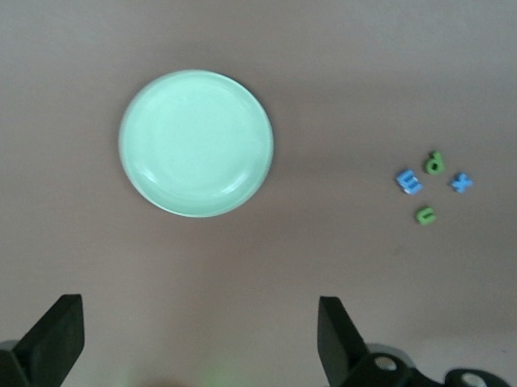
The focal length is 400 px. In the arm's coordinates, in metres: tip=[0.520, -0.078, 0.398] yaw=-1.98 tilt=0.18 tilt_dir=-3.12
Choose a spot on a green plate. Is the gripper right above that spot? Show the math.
Green plate: pixel (196, 142)
Where the gripper would land: (195, 141)
Gap right in the picture: about 0.001 m
Gap up in the picture: about -0.002 m
Picture right, in the arm's axes = (cos(yaw), sin(yaw)) = (cos(-1.98), sin(-1.98)) = (-0.398, -0.917)
Picture up, in the arm's axes = (-sin(yaw), cos(yaw)) = (0.917, -0.398)
Move = gap right * picture right + gap up * picture up = 0.001 * (-0.398, -0.917) + (-0.002) * (0.917, -0.398) = (-0.002, 0.000) m
Target = tip + move = (0.520, -0.078) + (-0.002, 0.000) = (0.518, -0.078) m
Length of the move = sqrt((-0.002)^2 + 0.000^2) = 0.002 m
Lined up (within 0.02 m)? 0.002 < 0.02, so yes
